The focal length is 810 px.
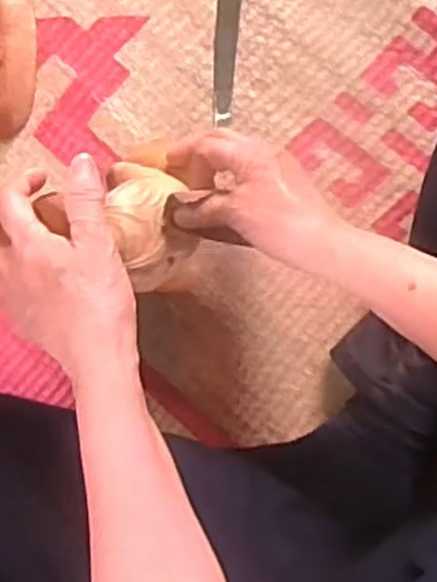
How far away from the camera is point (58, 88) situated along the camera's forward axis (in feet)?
2.270

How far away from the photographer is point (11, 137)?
68.9 centimetres

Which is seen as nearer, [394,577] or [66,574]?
[394,577]

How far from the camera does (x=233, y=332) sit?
65.3cm

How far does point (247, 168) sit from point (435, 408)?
0.688 ft

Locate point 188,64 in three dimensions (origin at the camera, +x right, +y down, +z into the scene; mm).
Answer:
(-26, -187, 684)

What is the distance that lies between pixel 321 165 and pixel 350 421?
0.666 feet

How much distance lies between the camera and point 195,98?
680 millimetres

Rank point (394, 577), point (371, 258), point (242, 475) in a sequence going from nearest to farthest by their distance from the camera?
point (394, 577)
point (371, 258)
point (242, 475)

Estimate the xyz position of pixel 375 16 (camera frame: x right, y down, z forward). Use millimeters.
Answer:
(123, -215, 661)

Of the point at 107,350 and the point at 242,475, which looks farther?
the point at 242,475

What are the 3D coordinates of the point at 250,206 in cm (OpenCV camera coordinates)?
(2.0, -5.4, 52.7)

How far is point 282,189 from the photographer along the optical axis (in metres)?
0.522

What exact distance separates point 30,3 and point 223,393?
0.368 meters

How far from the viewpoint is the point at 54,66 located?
694 mm

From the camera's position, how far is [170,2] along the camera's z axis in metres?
0.689

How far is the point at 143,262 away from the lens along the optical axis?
0.554 metres

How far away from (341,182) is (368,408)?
180mm

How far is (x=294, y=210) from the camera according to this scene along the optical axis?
51.8 centimetres

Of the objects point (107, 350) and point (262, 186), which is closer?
point (107, 350)

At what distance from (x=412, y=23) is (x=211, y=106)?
16.8 cm

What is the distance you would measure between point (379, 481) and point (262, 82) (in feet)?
1.084

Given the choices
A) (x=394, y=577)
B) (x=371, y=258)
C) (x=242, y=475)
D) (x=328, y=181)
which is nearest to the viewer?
(x=394, y=577)
